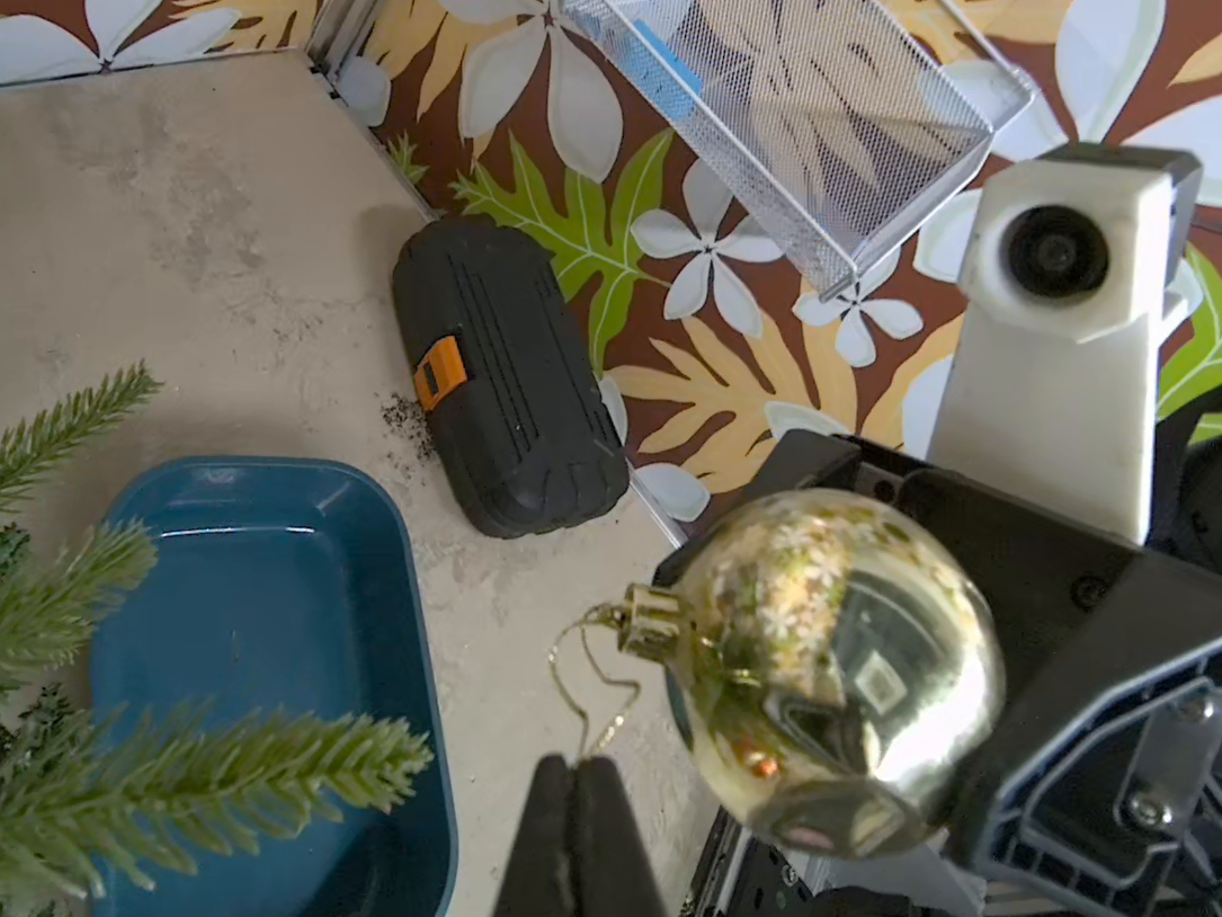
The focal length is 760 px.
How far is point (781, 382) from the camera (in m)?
0.673
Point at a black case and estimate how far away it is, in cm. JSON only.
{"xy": [523, 428], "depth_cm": 56.3}
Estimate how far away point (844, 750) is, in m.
0.112
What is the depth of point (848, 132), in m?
0.565
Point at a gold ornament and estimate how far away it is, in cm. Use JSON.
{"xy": [822, 640], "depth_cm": 11.5}
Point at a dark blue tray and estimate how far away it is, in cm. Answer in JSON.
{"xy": [275, 612], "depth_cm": 45.1}
